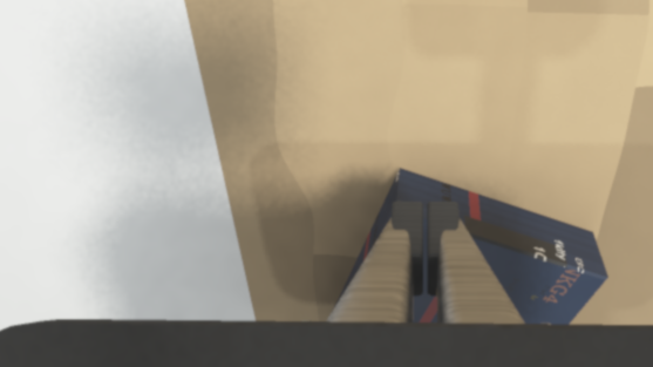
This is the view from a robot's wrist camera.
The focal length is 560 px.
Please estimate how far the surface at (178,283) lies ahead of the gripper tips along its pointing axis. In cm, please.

5.0cm

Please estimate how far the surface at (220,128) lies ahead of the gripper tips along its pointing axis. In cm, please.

4.9cm

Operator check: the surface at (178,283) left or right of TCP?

left

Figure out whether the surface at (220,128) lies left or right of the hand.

left

